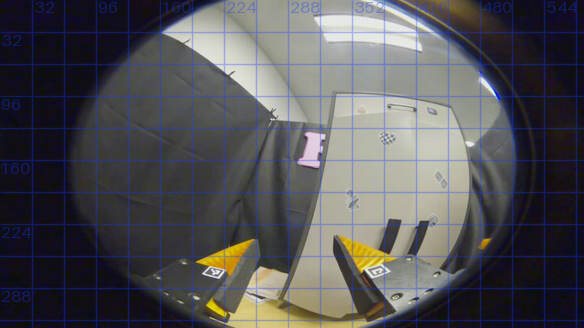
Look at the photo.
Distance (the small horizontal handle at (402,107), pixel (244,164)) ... 106.1 centimeters.
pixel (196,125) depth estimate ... 75.2 centimeters.
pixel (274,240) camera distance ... 88.4 centimeters.
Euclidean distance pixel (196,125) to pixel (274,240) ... 101.7 centimeters.
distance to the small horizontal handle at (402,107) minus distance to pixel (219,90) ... -49.7 centimeters.
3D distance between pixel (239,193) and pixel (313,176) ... 56.4 centimeters.
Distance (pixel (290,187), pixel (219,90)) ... 100.4 centimeters.
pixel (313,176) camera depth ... 104.0 centimeters.
